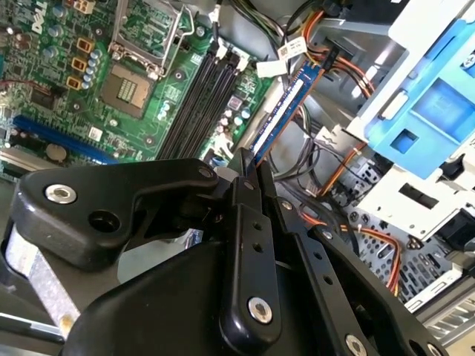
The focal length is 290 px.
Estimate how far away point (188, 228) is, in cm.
10.7
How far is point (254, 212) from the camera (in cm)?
9.9
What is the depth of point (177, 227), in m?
0.104
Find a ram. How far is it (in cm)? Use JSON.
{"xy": [286, 111], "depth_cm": 14.9}
